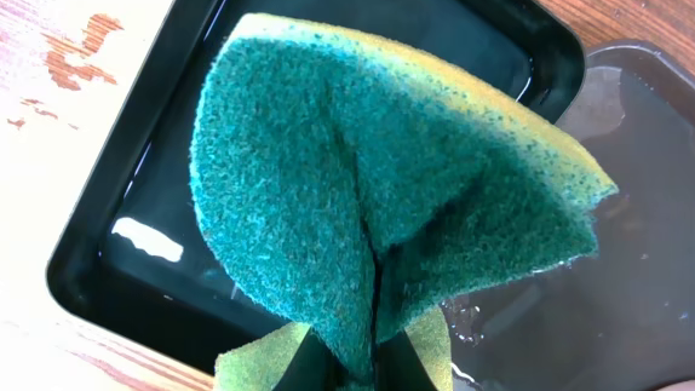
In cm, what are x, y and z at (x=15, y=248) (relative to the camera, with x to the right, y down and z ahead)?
(-20.9, 3.3, 25.2)

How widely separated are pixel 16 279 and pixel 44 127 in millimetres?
105

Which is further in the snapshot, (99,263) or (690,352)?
(690,352)

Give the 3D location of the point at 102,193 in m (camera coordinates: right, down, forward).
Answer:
(-0.140, -0.001, 0.227)

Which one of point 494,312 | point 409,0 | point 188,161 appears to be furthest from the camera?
point 494,312

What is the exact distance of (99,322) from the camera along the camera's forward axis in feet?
0.736

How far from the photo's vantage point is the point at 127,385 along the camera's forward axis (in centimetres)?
28.9

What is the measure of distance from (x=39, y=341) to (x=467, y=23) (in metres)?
0.346

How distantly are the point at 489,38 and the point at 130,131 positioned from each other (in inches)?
8.22

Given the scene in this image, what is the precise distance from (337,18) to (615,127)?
0.184 meters

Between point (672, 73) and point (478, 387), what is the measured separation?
0.249 m

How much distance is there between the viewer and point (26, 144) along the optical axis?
231 millimetres

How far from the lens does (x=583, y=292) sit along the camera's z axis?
0.275 metres

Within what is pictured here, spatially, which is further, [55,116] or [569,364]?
[569,364]

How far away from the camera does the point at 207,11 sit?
21.0 centimetres

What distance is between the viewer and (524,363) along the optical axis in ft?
0.961

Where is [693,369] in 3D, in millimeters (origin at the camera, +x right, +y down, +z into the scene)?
(272, 137, 300)

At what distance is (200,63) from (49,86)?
8.6 centimetres

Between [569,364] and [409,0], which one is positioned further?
[569,364]

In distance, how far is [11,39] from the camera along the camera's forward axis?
0.703 ft

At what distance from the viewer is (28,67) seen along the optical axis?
0.717 ft

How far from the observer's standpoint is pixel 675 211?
25.7cm

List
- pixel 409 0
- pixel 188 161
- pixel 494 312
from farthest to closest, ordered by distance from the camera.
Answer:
pixel 494 312, pixel 188 161, pixel 409 0
